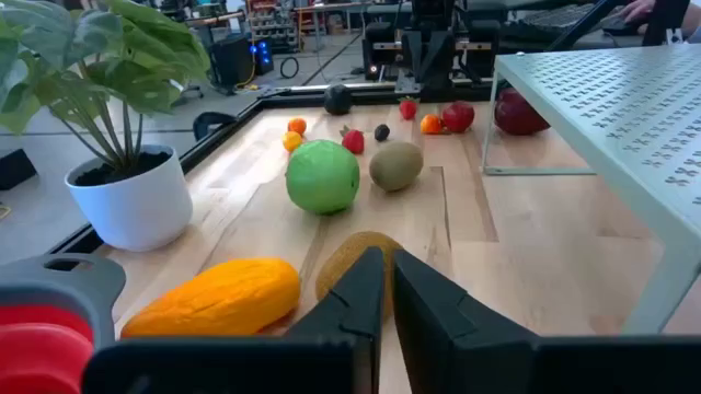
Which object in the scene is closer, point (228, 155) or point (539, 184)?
point (539, 184)

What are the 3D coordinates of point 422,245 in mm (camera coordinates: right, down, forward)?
(52, 34, 271)

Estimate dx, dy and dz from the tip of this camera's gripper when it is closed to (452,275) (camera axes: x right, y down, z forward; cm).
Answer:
(5.9, 3.3, 13.7)

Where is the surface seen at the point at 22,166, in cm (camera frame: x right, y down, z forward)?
(-225.8, -23.2, 239.2)

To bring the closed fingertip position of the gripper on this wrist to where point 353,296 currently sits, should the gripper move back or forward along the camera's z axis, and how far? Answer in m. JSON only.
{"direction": "back", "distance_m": 0.036}

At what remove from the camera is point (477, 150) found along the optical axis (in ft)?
1.222

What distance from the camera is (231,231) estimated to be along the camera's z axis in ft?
0.999

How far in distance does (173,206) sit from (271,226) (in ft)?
0.290

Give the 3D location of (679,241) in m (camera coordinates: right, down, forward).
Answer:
(0.110, 0.014, 0.119)

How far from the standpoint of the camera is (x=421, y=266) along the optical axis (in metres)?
0.091

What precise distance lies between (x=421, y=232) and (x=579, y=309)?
0.382ft

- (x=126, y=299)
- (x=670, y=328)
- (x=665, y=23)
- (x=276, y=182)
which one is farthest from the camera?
(x=665, y=23)

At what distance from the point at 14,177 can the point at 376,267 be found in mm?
3239

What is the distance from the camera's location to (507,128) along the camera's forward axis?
1.375ft

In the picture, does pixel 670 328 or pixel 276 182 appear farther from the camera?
pixel 276 182

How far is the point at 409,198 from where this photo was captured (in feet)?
1.043

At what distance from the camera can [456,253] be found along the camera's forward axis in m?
0.262

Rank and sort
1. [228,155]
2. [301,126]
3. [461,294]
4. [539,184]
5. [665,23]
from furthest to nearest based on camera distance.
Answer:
1. [665,23]
2. [301,126]
3. [228,155]
4. [539,184]
5. [461,294]

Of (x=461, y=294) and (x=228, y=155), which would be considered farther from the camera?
(x=228, y=155)

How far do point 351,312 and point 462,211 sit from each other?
0.819ft

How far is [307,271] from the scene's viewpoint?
0.262m

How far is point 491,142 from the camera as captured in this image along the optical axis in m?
0.385

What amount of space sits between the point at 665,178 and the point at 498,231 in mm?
143

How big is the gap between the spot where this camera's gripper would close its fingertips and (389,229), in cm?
18.1

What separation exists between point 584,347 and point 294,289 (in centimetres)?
20.5

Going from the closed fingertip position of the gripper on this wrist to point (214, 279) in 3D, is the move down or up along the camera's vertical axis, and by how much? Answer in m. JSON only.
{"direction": "down", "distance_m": 0.029}

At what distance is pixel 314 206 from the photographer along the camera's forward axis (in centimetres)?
30.2
